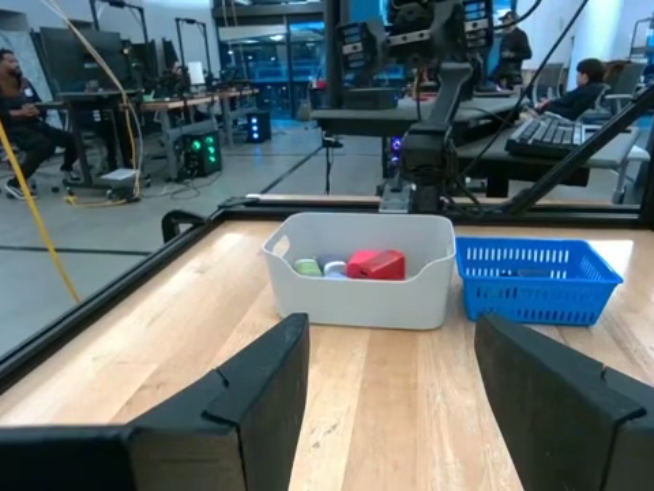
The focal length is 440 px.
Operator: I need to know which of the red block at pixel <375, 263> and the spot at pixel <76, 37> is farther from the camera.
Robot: The spot at pixel <76, 37>.
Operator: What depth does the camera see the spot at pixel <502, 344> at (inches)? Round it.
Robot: 3in.
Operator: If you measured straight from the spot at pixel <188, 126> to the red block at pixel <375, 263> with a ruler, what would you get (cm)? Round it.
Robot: 451cm.
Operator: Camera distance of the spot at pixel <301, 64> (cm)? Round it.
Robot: 500cm.
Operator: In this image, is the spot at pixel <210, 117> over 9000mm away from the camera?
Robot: No.
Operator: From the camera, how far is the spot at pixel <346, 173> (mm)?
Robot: 3875mm.
